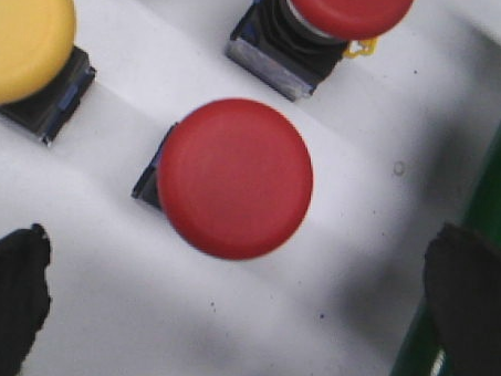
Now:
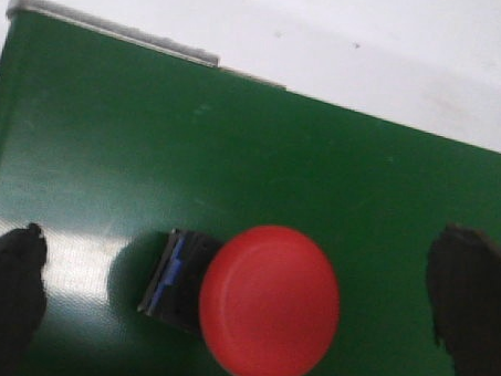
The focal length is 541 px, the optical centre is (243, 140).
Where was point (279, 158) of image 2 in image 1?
out of view
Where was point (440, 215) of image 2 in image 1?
out of view
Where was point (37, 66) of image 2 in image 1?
out of view
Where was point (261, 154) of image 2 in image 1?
out of view
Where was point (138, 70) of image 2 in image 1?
out of view
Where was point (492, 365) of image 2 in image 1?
on the gripper
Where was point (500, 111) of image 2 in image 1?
out of view
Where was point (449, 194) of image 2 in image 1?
out of view
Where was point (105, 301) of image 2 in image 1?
out of view
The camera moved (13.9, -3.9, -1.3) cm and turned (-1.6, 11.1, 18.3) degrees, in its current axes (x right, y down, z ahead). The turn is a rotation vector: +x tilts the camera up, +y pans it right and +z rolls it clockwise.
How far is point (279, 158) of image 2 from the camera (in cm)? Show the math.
Same point in image 1: out of view, so can't triangulate
Estimated depth ≈ 22.6 cm
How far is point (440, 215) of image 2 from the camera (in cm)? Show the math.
Same point in image 1: out of view, so can't triangulate
Estimated depth ≈ 25.2 cm
